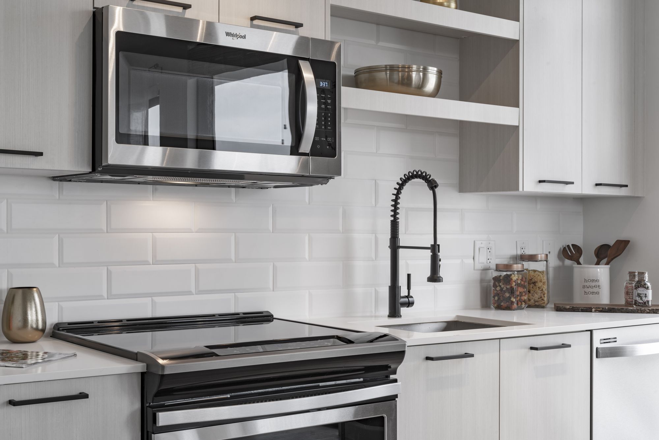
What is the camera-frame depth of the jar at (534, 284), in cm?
376.3
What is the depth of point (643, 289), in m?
3.56
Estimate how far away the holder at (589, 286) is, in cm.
384.9
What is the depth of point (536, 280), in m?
3.71
